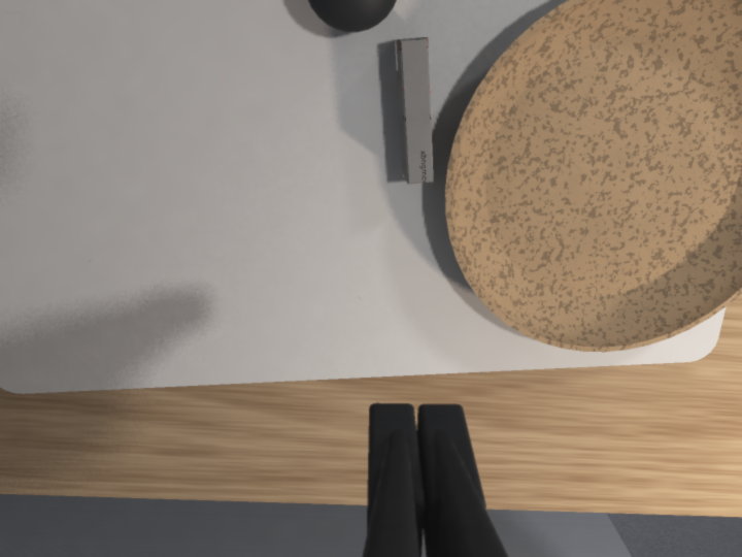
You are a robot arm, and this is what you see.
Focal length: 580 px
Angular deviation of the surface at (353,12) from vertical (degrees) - 49°
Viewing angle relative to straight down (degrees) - 23°
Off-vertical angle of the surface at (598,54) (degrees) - 90°
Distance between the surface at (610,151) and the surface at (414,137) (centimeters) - 11.0cm
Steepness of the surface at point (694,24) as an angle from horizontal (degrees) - 35°
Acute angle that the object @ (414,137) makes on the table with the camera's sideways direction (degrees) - 85°
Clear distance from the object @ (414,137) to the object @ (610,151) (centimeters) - 0.6cm
